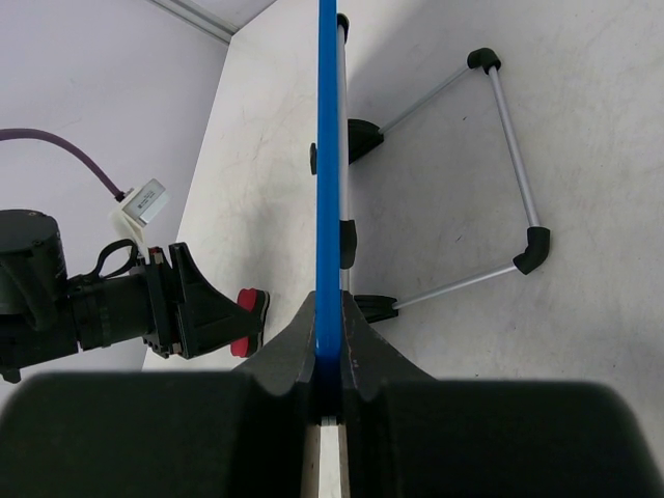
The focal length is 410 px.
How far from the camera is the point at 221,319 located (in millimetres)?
350

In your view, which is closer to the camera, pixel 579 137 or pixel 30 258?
pixel 579 137

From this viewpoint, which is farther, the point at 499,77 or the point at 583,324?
the point at 499,77

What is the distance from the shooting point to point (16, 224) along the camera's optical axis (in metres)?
0.276

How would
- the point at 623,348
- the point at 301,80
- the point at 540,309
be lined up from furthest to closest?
1. the point at 301,80
2. the point at 540,309
3. the point at 623,348

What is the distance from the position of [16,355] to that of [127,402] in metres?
0.332

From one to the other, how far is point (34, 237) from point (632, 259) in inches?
13.64

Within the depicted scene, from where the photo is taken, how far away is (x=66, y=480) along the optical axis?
29mm

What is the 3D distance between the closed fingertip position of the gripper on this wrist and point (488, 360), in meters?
0.119

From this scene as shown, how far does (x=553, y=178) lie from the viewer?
214mm

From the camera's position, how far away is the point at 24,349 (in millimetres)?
286

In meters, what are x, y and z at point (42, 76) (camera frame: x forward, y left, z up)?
(0.643, 0.467, 0.286)

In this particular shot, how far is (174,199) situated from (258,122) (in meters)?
0.314

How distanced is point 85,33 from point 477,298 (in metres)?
0.769

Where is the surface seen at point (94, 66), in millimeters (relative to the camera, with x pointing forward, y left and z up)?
(683, 407, 320)

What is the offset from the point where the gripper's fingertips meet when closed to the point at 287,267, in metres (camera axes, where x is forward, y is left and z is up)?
(0.261, 0.045, 0.005)

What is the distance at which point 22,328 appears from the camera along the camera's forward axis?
0.933 feet

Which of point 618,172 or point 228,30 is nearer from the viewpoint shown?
point 618,172

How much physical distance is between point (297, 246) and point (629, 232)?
0.927ft

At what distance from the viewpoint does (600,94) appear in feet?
0.670

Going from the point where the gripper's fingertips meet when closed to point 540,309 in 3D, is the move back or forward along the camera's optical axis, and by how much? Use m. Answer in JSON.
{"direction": "forward", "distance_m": 0.055}

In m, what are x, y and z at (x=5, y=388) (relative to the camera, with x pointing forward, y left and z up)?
(0.678, 0.554, -0.226)

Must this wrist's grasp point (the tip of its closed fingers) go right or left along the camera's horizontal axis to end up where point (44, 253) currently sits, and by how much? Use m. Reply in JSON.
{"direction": "left", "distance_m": 0.194}

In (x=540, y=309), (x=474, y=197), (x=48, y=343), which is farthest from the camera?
(x=48, y=343)

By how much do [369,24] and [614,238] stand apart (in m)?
0.315

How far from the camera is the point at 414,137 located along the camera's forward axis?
30.6cm

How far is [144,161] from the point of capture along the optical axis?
2.454 ft
